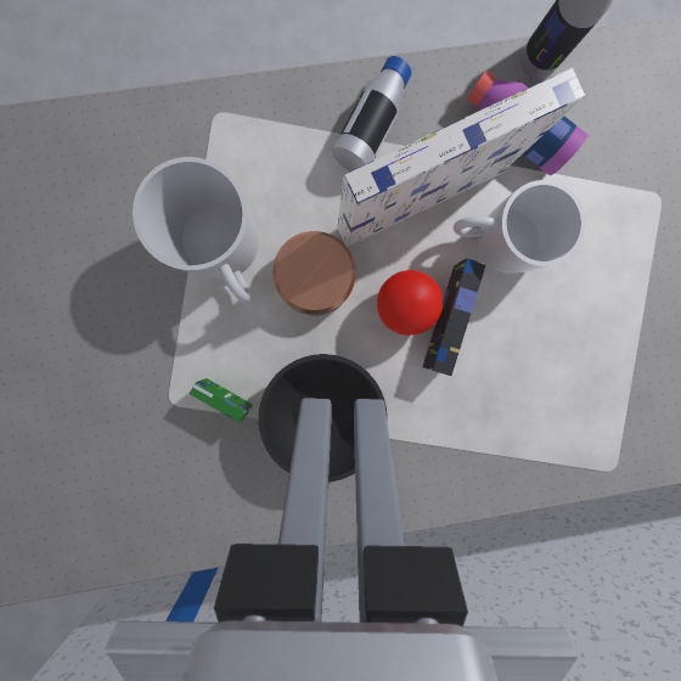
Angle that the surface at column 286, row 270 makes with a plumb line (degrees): 90
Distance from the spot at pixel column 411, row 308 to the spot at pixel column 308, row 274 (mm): 109
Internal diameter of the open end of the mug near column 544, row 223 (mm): 72
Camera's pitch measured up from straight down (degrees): 3
